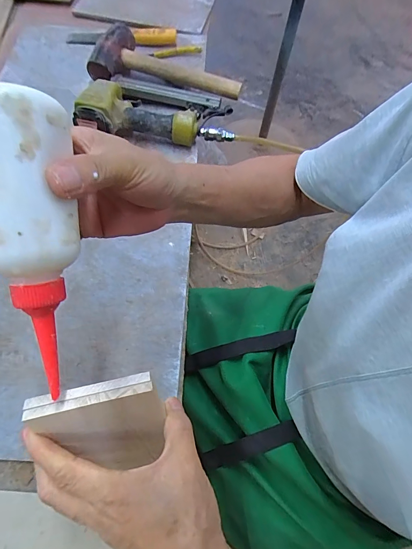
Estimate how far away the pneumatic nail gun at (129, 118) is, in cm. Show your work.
Edge pixels: (83, 90), (230, 114)
Actual size ~ 25.7 cm
Apparent size = sqrt((230 - 83)**2 + (114 - 90)**2) = 149 px
Focal length ~ 320 px
Distance from the camera = focal length * actual size / apparent size = 320 * 25.7 / 149 = 55.2 cm
